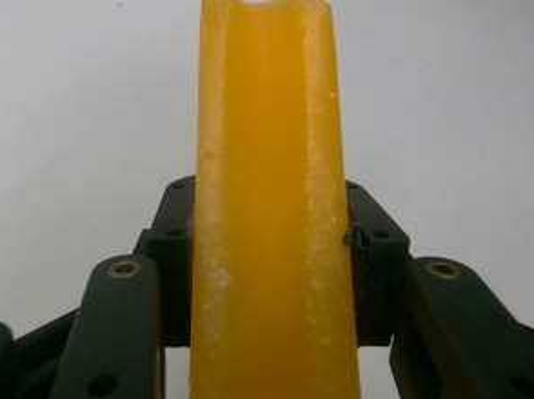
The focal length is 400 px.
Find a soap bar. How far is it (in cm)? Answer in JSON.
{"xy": [275, 369], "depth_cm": 7.3}
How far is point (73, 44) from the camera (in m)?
0.25
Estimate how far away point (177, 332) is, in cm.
8.6
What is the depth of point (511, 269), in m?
0.22
